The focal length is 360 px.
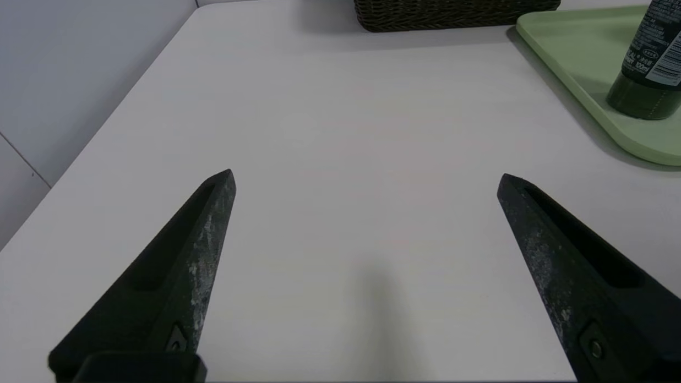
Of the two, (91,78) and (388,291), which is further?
(91,78)

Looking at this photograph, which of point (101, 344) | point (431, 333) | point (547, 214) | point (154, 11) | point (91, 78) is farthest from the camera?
point (154, 11)

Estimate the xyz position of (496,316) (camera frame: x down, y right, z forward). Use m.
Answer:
(0.062, 0.078, 0.176)

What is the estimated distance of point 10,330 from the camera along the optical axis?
0.607ft

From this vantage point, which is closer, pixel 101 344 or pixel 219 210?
pixel 101 344

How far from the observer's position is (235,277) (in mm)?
200

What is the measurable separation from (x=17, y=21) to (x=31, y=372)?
245 mm

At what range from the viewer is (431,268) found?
0.647 feet

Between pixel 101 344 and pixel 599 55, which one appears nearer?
pixel 101 344

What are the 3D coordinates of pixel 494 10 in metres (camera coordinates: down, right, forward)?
(-0.210, 0.180, 0.412)

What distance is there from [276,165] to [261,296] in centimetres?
10.9

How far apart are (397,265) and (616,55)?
1.120ft

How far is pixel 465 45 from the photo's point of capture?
0.396m

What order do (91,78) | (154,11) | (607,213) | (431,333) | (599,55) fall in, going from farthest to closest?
(154,11) > (599,55) > (91,78) > (607,213) > (431,333)

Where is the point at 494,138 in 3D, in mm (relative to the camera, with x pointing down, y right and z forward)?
(-41, 119, 275)

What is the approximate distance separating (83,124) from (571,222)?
37.6 centimetres

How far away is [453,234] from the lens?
0.697 feet

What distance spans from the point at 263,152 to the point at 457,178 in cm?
14.8

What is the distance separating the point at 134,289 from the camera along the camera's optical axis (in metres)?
0.072

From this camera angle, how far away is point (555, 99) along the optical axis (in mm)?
309

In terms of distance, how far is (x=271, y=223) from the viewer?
22.7 cm

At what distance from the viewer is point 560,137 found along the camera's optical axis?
0.272 m

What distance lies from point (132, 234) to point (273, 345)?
0.127 metres
